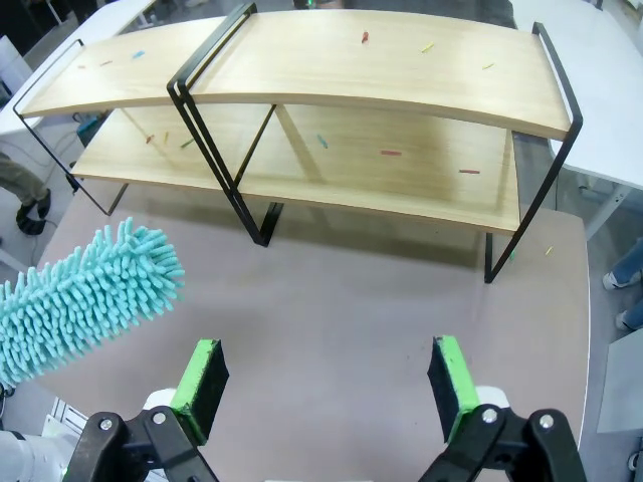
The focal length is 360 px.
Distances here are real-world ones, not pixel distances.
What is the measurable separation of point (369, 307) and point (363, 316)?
1.8 cm

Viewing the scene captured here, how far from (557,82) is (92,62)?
661mm

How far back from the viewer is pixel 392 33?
14.21 inches

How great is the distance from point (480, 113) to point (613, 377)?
136.1 cm

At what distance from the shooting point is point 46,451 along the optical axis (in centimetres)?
48.7

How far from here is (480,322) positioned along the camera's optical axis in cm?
52.8

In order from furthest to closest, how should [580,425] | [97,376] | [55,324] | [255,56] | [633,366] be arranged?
1. [633,366]
2. [97,376]
3. [580,425]
4. [255,56]
5. [55,324]

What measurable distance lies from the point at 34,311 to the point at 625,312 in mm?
1779

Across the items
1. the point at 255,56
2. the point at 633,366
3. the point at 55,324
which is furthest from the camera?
the point at 633,366

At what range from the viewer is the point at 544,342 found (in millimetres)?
495

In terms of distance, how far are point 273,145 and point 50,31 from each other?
457.4 centimetres

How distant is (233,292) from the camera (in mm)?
605

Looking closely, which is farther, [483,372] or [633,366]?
[633,366]

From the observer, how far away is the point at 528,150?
161.2 centimetres

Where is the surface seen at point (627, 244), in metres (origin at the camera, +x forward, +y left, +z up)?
(1.357, -1.475, 0.017)

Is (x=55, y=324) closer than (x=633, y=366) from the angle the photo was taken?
Yes

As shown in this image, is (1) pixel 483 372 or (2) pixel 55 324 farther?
(1) pixel 483 372

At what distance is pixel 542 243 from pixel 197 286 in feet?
2.040

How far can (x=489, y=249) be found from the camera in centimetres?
57.7

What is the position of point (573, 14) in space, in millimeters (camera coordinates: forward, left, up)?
(1020, -1008, 954)

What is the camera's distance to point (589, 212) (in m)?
1.497

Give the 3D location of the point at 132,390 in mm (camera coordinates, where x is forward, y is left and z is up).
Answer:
(533, 334, -244)

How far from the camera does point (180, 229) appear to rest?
0.685m
